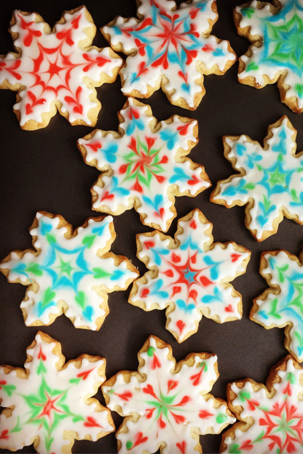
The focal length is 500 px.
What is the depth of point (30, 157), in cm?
33.0
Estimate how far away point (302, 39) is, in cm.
32.1
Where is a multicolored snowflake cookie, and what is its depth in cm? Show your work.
Pixel: (144, 165)
Opposite edges: (88, 134), (197, 193)
Span in pixels = sqrt((197 - 88)^2 + (193 - 134)^2) = 124 px
Real span ≈ 8.0 cm
Distance = focal length * real span / span in pixels = 500 * 8.0 / 124 = 32.3 cm
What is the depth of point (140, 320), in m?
0.328
